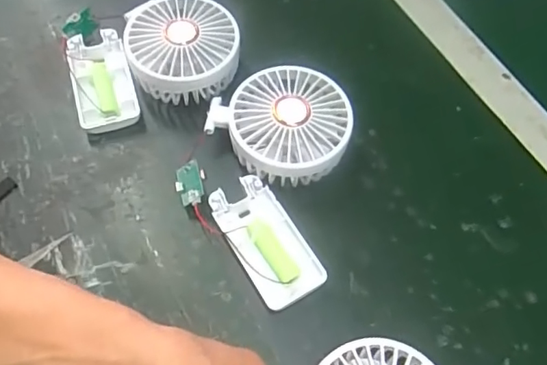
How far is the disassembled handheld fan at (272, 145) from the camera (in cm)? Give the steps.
Opposite edges: (309, 68), (268, 307)
Real size ≈ 17.1 cm
Apparent size = √((309 - 268)² + (307 - 68)²) = 242 px
Focal length ≈ 540 px
Distance = focal length × real size / apparent size = 540 × 17.1 / 242 = 38.2 cm
